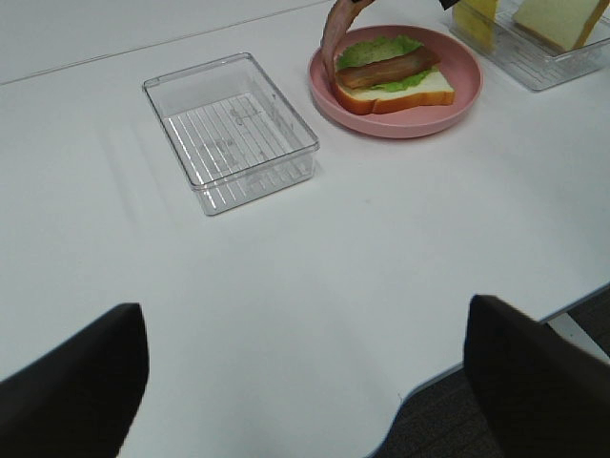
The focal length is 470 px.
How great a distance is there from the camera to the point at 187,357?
0.37 meters

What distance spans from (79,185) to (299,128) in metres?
0.24

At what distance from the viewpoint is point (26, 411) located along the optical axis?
0.07 metres

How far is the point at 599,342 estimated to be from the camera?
3.595 ft

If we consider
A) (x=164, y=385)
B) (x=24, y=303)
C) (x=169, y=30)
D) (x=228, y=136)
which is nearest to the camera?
(x=164, y=385)

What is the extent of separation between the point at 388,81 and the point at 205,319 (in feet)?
1.14

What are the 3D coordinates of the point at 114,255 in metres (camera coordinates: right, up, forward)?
(-0.174, -0.043, 0.438)

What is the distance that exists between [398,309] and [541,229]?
168 millimetres

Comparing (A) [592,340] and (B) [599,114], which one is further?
(A) [592,340]

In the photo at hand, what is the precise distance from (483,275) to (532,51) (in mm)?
305

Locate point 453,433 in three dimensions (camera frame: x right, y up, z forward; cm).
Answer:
(29.9, -45.0, 94.8)

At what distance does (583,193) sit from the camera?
47.8 centimetres

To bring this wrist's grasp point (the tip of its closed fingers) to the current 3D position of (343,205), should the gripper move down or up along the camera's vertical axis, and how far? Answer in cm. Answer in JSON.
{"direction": "up", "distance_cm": 3.4}

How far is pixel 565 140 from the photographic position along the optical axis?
53.0 centimetres

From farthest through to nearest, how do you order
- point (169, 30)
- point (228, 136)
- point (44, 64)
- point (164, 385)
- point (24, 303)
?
point (169, 30)
point (44, 64)
point (228, 136)
point (24, 303)
point (164, 385)

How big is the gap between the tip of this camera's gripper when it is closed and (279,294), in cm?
29.1

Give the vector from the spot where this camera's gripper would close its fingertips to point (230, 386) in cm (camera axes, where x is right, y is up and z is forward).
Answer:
(-5.5, -10.3, 23.6)

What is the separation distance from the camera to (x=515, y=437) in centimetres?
9.8

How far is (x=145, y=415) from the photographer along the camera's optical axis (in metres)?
0.34

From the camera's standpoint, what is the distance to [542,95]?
584 millimetres

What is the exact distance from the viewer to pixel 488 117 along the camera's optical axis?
56.0 cm

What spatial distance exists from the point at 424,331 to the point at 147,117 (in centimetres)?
40.1

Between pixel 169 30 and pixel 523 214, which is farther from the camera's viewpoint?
pixel 169 30

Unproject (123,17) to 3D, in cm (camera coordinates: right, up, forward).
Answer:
(-27.6, 29.3, 72.9)

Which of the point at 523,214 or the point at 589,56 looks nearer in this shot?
the point at 523,214

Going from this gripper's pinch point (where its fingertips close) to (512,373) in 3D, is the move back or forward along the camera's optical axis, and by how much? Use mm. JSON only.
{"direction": "back", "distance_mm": 23}
